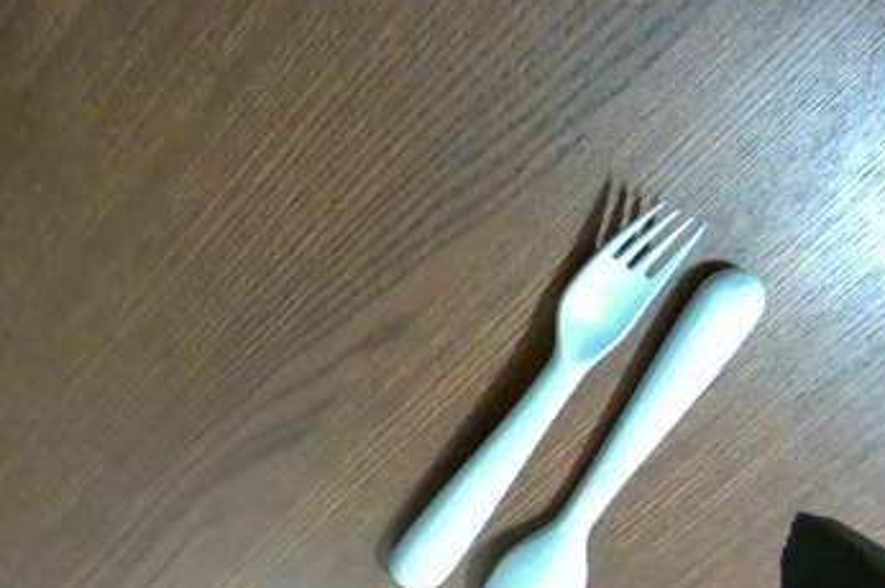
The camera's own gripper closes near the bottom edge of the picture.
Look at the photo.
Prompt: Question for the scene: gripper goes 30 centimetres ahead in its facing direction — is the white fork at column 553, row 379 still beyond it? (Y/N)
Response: N

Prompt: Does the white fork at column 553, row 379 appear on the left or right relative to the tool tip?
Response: right

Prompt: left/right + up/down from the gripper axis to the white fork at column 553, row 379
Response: right: 6.6 centimetres; down: 7.1 centimetres

